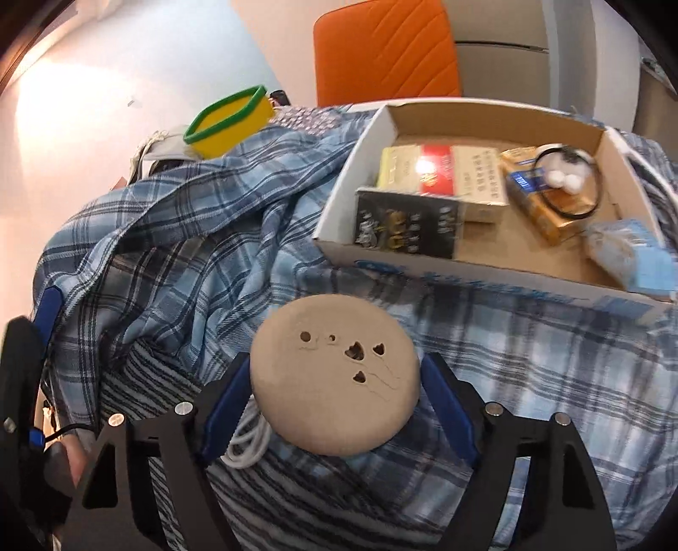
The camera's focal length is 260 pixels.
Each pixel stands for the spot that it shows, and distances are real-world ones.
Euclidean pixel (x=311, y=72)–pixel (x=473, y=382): 68.9 inches
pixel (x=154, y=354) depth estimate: 6.8 inches
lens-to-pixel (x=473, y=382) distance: 4.8 inches
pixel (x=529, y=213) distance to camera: 5.8 inches
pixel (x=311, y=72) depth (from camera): 46.9 inches
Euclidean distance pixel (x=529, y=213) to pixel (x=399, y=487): 7.6 inches
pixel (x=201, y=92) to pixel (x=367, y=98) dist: 99.8 inches
